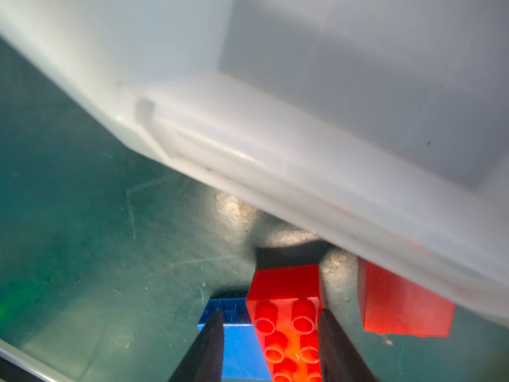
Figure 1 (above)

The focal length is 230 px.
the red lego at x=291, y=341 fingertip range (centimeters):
1.6
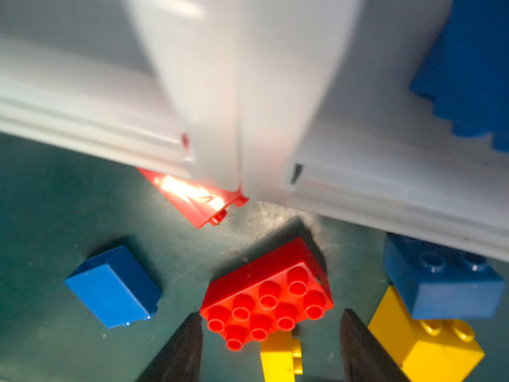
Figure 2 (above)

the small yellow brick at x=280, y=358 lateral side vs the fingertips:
right
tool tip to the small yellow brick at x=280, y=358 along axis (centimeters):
2.3
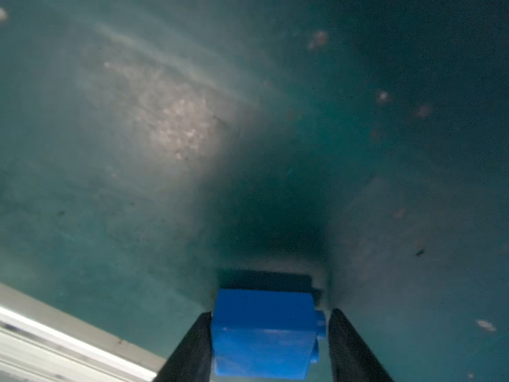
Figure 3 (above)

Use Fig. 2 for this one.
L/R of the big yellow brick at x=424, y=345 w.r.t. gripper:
right
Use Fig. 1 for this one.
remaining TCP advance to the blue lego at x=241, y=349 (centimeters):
0.7
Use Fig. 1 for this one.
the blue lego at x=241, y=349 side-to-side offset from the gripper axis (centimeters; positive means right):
-1.0
